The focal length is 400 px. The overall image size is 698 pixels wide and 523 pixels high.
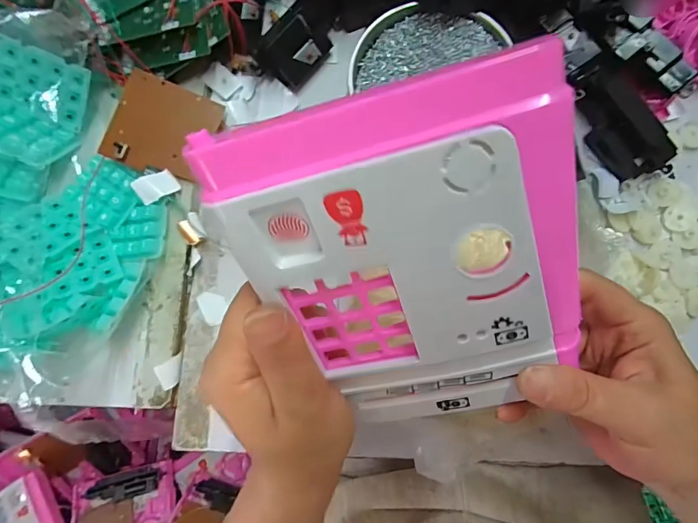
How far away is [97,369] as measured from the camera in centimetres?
33.7

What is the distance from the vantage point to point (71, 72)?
1.105 feet

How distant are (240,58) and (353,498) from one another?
40.2 cm

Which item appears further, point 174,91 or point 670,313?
point 174,91

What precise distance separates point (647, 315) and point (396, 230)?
137 mm

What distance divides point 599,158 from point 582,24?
103 mm

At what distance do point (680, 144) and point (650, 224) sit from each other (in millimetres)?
80

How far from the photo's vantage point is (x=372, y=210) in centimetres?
14.1

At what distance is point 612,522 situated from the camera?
1.081 feet

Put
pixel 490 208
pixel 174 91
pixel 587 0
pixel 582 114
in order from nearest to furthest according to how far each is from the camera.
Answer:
pixel 490 208
pixel 587 0
pixel 582 114
pixel 174 91

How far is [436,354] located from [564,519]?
0.28 m

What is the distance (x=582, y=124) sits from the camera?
0.32 m

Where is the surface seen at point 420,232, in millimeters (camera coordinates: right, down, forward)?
(27, -11, 146)

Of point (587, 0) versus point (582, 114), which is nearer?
point (587, 0)

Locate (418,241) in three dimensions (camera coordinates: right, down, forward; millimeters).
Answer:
(27, -7, 148)

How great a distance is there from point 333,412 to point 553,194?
0.443 feet

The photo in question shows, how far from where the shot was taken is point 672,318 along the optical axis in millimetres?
295

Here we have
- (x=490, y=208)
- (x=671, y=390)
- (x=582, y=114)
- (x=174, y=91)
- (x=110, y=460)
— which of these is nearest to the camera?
(x=490, y=208)

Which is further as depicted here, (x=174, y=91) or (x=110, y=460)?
(x=110, y=460)

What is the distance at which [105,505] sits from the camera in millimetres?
663

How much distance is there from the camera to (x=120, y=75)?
1.127ft

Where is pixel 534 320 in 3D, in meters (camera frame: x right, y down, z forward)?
(0.080, 0.025, 0.166)

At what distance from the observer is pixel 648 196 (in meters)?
0.31
